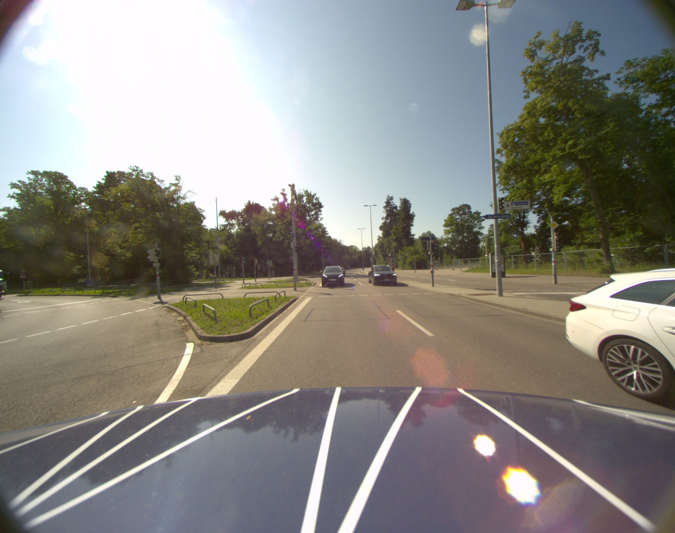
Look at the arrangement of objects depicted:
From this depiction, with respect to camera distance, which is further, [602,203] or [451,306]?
[602,203]

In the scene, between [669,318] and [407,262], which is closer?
[669,318]

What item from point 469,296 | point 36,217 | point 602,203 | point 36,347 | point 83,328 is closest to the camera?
point 36,347

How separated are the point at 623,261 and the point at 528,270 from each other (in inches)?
337

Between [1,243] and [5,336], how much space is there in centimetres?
6530

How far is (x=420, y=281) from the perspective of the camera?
22.9m

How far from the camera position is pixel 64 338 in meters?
6.69

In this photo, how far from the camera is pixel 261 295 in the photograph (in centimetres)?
1496

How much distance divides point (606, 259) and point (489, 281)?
7.85 metres

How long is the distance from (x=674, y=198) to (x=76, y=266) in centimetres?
8565

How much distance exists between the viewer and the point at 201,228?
3412cm

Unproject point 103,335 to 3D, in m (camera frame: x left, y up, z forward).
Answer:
(6.73, -1.90, 6.78)

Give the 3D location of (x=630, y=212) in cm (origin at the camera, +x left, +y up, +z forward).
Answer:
(-2446, 475, 1991)

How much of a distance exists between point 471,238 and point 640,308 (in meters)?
86.5

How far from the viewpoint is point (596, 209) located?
18231 millimetres

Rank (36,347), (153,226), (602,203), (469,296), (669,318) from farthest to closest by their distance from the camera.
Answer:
(153,226)
(602,203)
(469,296)
(36,347)
(669,318)

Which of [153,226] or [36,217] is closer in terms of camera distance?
[153,226]

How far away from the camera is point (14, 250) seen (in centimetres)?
4147

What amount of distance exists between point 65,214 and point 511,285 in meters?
74.6

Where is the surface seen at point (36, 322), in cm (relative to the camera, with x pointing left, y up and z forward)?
(1193, -211, 936)

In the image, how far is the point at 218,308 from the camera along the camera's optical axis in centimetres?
902

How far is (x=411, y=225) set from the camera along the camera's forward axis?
78.9 m

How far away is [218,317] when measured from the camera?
786 cm
